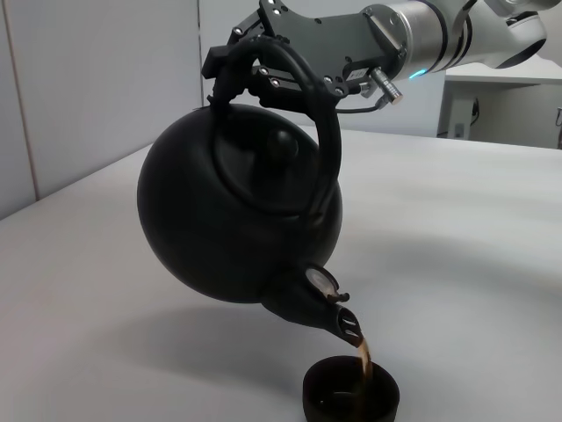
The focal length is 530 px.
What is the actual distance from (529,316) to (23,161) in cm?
50.2

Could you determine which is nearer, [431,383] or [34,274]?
[431,383]

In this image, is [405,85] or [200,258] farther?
[405,85]

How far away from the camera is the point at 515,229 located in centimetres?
53.4

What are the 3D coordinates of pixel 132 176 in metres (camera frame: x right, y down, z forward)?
(-0.179, -0.046, 0.673)

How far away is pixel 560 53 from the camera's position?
218.6 centimetres

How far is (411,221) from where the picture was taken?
21.80 inches

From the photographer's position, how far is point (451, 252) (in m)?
0.491

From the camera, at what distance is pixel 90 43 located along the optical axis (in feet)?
2.090

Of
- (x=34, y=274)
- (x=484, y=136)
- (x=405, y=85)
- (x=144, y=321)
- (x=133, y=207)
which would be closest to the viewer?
(x=144, y=321)

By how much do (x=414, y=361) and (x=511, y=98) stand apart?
1662 mm

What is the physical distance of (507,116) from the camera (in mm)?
1823

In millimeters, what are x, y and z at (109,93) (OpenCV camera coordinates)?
(-211, -152, 686)

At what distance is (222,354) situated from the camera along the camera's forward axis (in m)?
0.357

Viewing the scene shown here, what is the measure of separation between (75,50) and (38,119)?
9.7cm

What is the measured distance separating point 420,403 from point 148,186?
0.663 ft

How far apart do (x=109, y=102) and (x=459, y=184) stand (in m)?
0.450

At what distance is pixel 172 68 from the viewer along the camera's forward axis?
2.690 feet

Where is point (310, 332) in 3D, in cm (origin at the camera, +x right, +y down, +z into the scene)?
(2.5, 8.5, 37.9)

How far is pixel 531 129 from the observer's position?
1.886 meters

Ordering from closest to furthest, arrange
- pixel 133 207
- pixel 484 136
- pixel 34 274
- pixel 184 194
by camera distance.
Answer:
pixel 184 194 < pixel 34 274 < pixel 133 207 < pixel 484 136

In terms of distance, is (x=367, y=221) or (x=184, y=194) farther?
(x=367, y=221)

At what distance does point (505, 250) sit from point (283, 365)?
10.27 inches
